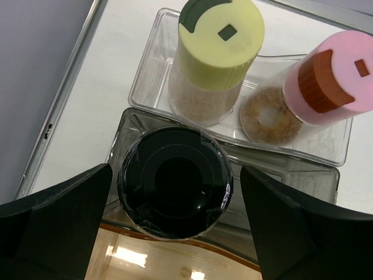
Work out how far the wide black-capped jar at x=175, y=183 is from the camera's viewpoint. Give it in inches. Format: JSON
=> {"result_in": 4.3}
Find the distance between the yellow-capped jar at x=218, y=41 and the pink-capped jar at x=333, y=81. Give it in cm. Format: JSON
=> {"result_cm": 6.5}
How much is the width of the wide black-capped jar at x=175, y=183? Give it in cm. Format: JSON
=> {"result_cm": 5.6}
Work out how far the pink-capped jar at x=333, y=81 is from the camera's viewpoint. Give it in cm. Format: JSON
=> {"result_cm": 12.0}
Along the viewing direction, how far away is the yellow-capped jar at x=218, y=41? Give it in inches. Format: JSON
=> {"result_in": 4.7}
